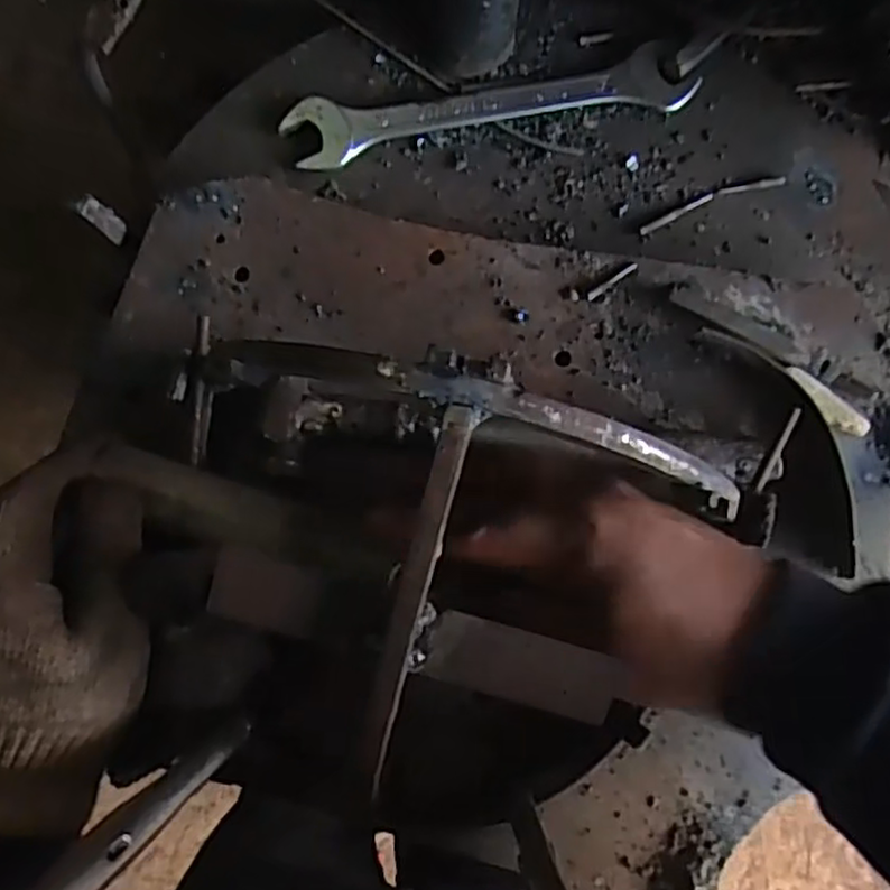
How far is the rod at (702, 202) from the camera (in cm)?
40.9
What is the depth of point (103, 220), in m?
0.371
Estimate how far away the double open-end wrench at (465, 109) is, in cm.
40.9
